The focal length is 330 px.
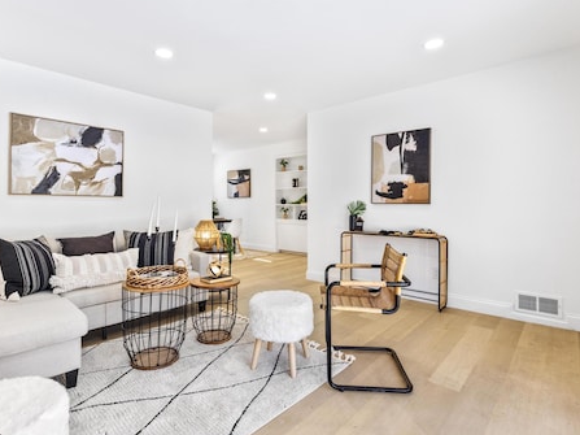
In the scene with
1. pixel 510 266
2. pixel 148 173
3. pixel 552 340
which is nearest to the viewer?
pixel 552 340

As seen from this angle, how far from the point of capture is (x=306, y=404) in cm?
193

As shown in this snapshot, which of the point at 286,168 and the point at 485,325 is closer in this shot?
the point at 485,325

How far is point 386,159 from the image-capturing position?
4.09 meters

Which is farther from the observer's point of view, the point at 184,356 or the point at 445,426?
the point at 184,356

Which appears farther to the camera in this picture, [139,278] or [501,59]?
[501,59]

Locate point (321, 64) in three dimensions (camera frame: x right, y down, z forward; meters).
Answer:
(0.30, -1.49, 3.17)

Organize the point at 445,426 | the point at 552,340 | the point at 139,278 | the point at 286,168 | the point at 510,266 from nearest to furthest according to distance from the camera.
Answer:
the point at 445,426 < the point at 139,278 < the point at 552,340 < the point at 510,266 < the point at 286,168

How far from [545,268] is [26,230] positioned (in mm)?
4955

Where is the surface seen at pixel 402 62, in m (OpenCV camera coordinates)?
(1.09, -1.50, 3.18)

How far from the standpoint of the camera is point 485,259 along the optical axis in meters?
3.48

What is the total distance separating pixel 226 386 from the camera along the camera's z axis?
6.87 ft

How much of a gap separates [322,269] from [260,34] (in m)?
3.19

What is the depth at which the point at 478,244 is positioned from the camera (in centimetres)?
352

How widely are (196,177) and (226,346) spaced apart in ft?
8.47

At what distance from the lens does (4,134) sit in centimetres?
302

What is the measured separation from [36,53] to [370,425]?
385cm

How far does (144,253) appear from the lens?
10.5 feet

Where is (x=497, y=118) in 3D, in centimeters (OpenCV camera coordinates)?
(207, -99, 334)

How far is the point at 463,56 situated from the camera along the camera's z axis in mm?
3053

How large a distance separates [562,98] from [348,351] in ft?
9.59

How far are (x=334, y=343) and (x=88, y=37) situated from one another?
3.18m

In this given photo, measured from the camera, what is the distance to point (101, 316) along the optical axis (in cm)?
274
